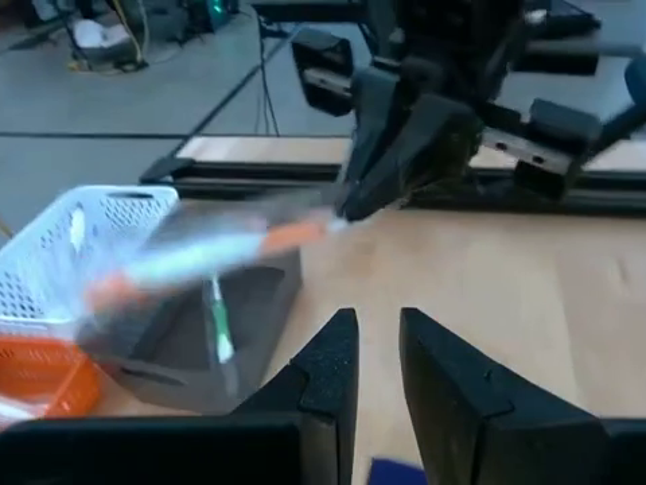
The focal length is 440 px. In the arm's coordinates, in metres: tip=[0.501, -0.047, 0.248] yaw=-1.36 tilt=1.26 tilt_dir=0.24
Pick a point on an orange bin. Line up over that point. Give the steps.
Orange bin: pixel (30, 369)
Where the gripper would land: below the image
Error right in the image ≈ -0.311 m
Error up in the image ≈ 0.168 m
Image right, in the arm's axes = (cos(yaw), sin(yaw)) = (cos(-1.36), sin(-1.36)) = (0.209, -0.978)
Image up, in the arm's axes = (-sin(yaw), cos(yaw)) = (0.978, 0.209)
Move = error right * image right + error up * image up = -0.311 * (0.209, -0.978) + 0.168 * (0.978, 0.209) = (0.099, 0.339) m
Target = tip + move = (0.501, -0.047) + (0.099, 0.339) = (0.600, 0.292) m
Distance to move = sqrt(0.099^2 + 0.339^2) = 0.353 m
Lined up before moving (within 0.02 m)? 0.353 >= 0.02, so no
